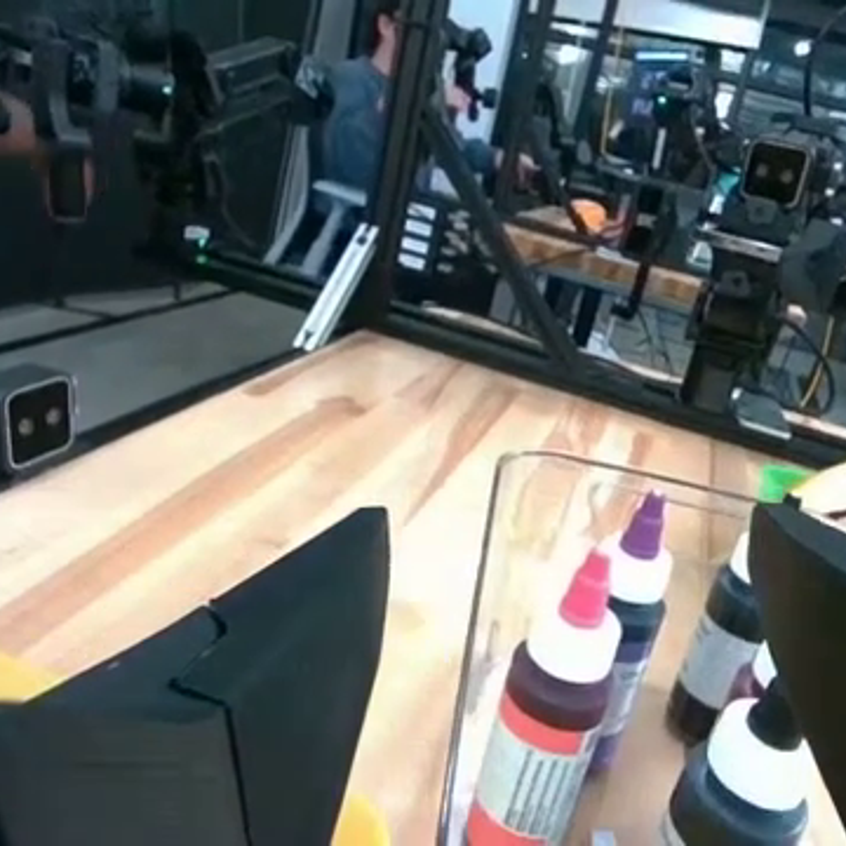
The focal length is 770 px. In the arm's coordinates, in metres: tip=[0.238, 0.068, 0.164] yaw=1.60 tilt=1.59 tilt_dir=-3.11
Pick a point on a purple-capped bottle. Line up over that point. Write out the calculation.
Purple-capped bottle: at (638, 553)
Spot straight below the gripper: below the picture
Gap right in the picture ≈ 0.051 m
Gap up in the picture ≈ 0.152 m
Picture right, in the arm's axes = (cos(yaw), sin(yaw)) = (cos(1.60), sin(1.60)) = (-0.029, 1.000)
Picture up, in the arm's axes = (-sin(yaw), cos(yaw)) = (-1.000, -0.029)
Move = gap right × picture right + gap up × picture up = 0.051 × (-0.029, 1.000) + 0.152 × (-1.000, -0.029) = (-0.153, 0.047) m
Goal = tip + move = (0.238, 0.068) + (-0.153, 0.047) = (0.085, 0.115) m
Length of the move = √((-0.153)² + 0.047²) = 0.160 m
Already lined up (within 0.02 m)? 0.160 ≥ 0.02, so no
